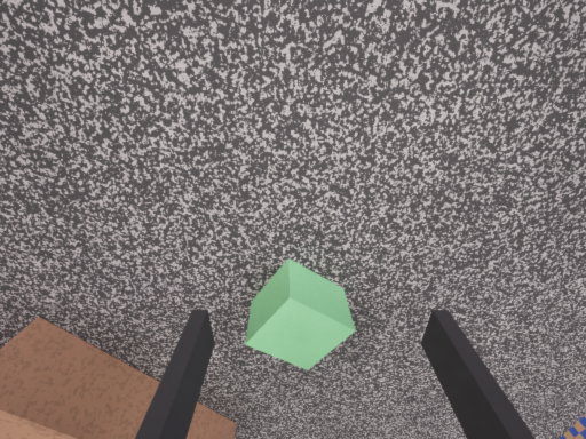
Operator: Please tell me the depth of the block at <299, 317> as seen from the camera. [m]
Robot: Approximately 0.089 m.
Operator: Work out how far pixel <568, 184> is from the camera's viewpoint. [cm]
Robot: Approximately 9.2 cm.
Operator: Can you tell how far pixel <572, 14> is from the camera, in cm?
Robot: Approximately 6.8 cm.
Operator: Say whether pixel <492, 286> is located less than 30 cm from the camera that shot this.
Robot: Yes.
